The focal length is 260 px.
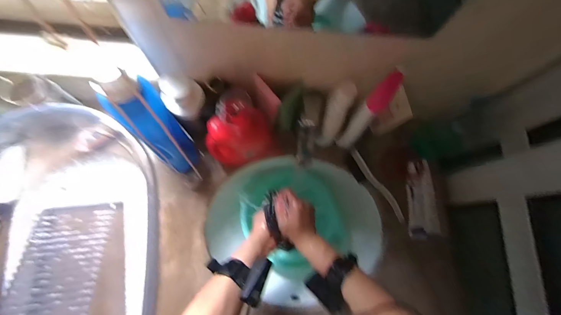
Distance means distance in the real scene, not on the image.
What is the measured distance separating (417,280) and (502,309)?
0.487ft

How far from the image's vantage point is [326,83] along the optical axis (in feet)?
1.698

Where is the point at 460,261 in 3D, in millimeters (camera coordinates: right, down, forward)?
(396, 229, 568)

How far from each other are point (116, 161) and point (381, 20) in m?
0.845

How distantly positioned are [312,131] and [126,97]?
1.195 ft

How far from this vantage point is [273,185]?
74.8 centimetres

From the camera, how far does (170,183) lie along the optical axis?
609 millimetres

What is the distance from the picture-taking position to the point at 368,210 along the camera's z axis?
684 millimetres

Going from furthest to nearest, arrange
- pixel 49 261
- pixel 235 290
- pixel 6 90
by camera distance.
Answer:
pixel 6 90 > pixel 49 261 > pixel 235 290

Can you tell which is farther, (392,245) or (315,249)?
(392,245)

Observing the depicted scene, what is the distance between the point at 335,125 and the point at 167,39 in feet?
1.153

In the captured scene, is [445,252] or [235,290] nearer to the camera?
[235,290]

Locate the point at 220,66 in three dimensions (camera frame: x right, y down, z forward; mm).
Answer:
(-112, -172, 485)

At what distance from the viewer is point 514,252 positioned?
0.487m

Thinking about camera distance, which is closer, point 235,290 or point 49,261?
point 235,290

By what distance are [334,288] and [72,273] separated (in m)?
0.479

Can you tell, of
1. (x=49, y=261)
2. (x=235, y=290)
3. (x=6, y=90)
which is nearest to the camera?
(x=235, y=290)

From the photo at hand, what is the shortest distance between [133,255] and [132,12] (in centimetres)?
47.6

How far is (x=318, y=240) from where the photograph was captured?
1.676 feet

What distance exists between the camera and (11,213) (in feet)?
1.814

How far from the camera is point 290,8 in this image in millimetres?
648

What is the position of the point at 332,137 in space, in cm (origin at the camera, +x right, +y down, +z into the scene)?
(11.6, -4.4, 57.1)

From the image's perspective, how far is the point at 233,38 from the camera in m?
0.453
